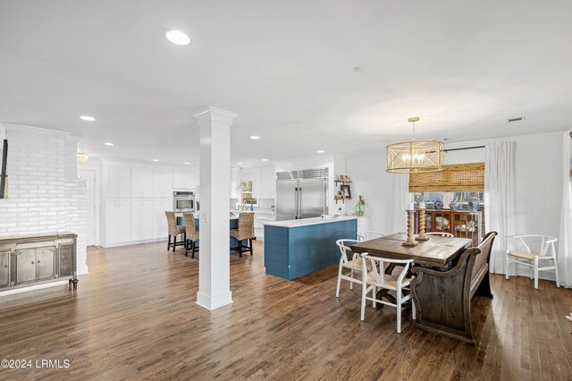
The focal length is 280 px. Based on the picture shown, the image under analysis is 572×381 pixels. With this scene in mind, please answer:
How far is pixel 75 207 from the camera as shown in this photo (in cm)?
471

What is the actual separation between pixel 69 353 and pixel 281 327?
6.21 feet

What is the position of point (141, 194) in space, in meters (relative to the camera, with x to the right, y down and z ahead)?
(-4.15, 0.12, 7.93)

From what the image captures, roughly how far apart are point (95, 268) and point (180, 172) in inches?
164

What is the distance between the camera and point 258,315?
316cm

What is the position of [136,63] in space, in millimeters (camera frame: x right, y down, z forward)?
(-1166, -992, 2148)

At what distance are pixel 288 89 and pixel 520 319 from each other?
11.6 ft

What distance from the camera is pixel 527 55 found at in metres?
2.04

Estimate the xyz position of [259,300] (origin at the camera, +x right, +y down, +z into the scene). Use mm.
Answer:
(-345, 1434, 3611)

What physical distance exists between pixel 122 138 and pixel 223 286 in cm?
326

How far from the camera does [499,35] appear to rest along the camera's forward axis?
5.82 feet

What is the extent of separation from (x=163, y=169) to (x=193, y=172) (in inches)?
39.3

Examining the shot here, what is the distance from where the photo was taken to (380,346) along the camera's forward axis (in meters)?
2.53

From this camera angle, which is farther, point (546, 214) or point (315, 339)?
point (546, 214)

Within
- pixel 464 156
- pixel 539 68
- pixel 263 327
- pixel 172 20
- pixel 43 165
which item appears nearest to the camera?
pixel 172 20

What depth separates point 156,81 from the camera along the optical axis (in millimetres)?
2504

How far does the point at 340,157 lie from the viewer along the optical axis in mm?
6730

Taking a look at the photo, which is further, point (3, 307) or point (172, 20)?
point (3, 307)

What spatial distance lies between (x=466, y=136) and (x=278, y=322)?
4315 mm

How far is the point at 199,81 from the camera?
251 centimetres

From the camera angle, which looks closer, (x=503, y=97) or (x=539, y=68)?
(x=539, y=68)

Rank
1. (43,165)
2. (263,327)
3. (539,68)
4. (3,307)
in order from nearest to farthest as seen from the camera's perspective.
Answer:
(539,68), (263,327), (3,307), (43,165)

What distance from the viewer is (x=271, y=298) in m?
3.68
